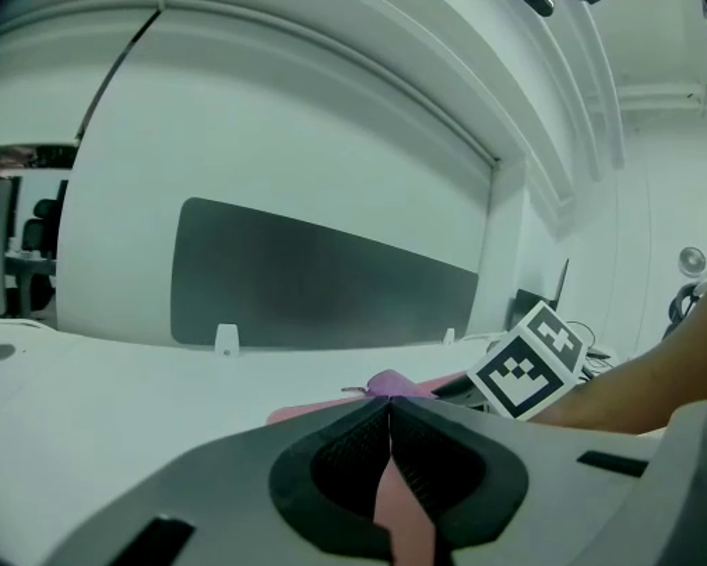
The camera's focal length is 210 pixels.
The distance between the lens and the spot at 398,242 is 0.81 m.
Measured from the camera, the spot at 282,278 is 0.37 m away.
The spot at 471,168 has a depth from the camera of 0.96 m.
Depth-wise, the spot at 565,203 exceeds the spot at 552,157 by 0.33 m.
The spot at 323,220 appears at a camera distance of 0.67 m.
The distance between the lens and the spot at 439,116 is 0.81 m.
